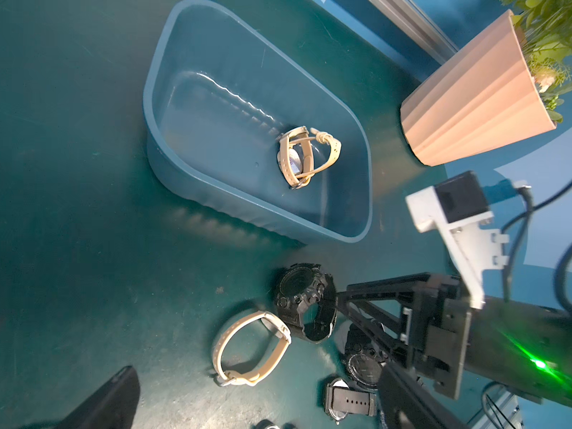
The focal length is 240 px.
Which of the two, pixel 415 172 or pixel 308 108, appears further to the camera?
pixel 415 172

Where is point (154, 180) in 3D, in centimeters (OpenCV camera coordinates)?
(-11.7, -2.8, 20.2)

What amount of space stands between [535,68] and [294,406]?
0.61 m

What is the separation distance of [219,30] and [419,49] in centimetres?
52.7

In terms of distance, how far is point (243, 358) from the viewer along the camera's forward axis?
0.703ft

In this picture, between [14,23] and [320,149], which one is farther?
[320,149]

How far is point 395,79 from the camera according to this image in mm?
583

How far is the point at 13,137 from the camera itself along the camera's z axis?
0.15m

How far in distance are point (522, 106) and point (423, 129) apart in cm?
12.9

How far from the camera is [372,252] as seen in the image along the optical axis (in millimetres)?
377

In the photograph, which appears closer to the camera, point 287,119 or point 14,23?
point 14,23

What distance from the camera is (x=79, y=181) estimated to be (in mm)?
167

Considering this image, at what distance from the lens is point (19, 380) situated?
0.12 m

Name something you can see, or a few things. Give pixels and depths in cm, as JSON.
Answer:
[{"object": "blue-grey storage box", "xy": [150, 111], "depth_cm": 14.9}, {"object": "black watch", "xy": [295, 297], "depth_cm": 22.4}, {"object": "tan watch", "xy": [251, 349], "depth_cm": 22.1}]

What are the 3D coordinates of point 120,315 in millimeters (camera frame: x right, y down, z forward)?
(-124, 70, 163)

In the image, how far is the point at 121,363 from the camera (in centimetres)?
15.6

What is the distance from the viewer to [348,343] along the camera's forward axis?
0.28 meters

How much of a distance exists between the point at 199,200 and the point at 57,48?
158 mm
